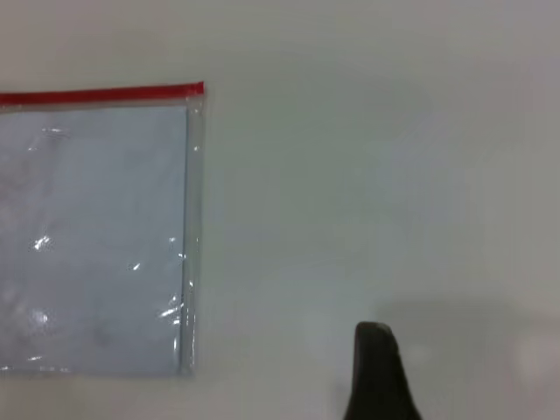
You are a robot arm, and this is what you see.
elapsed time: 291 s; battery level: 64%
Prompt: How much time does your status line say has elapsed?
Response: The status line says 291 seconds have elapsed.

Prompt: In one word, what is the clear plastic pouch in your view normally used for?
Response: Storage

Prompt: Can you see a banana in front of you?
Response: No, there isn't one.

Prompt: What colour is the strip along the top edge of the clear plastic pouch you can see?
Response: The strip along the top edge is red.

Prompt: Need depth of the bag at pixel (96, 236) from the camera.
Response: About 43.9 cm.

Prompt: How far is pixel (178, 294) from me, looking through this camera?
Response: The depth is 42.1 cm.

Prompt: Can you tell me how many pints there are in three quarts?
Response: There are six pints in three quarts.

